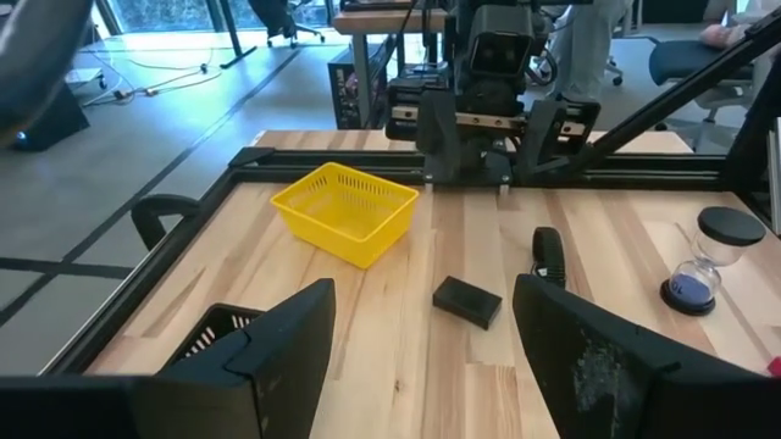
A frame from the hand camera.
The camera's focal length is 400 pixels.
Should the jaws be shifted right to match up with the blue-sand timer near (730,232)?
Yes.
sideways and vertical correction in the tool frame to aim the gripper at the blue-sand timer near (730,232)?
The in-plane displacement from the gripper axis to the blue-sand timer near (730,232) amounts to 10.7 inches right and 2.5 inches down.
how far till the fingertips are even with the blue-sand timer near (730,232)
The gripper's remaining advance to be level with the blue-sand timer near (730,232) is 8.3 inches.
